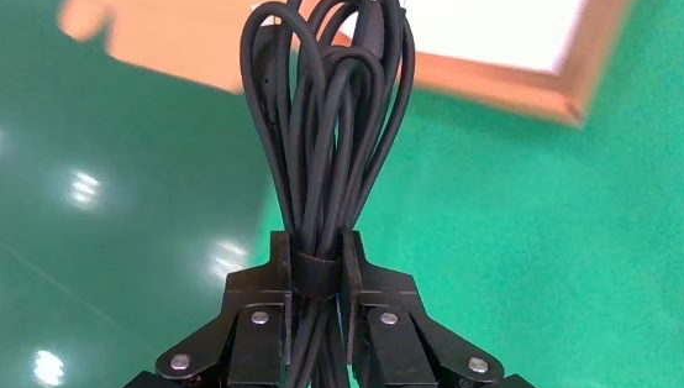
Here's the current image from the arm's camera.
Question: At what distance from the camera does the box at x=503, y=75 appear? Measure in cm. Number only. If it isn't there, say "None".
Answer: 33.8

Question: Which one is deeper in the image, the spot at x=621, y=167 or the spot at x=205, y=266?
Answer: spot at x=205, y=266

